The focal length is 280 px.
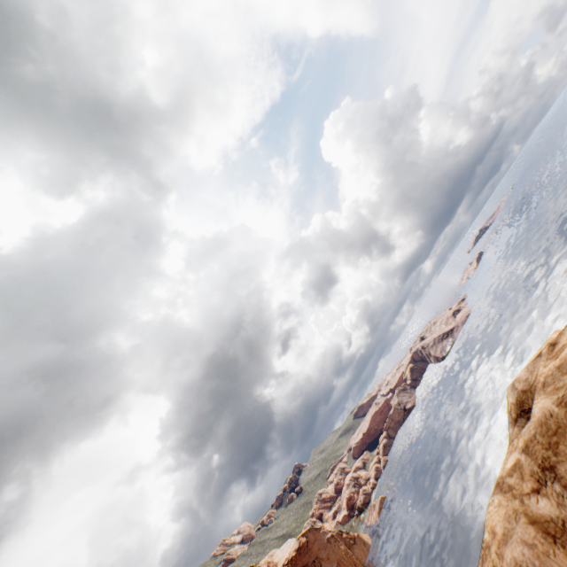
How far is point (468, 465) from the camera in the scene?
211ft

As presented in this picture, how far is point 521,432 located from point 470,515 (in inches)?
2865

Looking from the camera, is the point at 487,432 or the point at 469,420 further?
the point at 469,420

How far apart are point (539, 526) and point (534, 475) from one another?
522 millimetres

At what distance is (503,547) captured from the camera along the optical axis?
3.26 metres

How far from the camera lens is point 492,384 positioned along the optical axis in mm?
75750

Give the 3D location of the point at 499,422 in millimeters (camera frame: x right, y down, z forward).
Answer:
(47725, 30673, 62719)

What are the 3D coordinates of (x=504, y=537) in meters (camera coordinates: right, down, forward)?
(2.60, 2.98, 3.33)

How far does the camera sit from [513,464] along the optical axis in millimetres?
3873

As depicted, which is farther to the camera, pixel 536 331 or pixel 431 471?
pixel 431 471

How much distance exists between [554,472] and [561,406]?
2.45 feet

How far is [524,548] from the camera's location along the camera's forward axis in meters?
3.03

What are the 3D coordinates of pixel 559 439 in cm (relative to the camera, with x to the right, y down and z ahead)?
(322, 183, 331)

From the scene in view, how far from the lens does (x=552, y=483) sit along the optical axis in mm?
3148

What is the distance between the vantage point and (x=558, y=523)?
2.92 meters

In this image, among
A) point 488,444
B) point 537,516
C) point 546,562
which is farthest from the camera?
point 488,444

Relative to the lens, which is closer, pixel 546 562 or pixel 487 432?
pixel 546 562

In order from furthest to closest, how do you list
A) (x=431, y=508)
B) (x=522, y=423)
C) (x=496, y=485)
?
(x=431, y=508) → (x=522, y=423) → (x=496, y=485)

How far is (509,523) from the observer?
3.36 meters

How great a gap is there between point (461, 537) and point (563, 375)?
7365cm

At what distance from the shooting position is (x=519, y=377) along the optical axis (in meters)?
4.93

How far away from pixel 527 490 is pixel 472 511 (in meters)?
73.0

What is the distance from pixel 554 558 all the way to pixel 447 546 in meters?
76.7
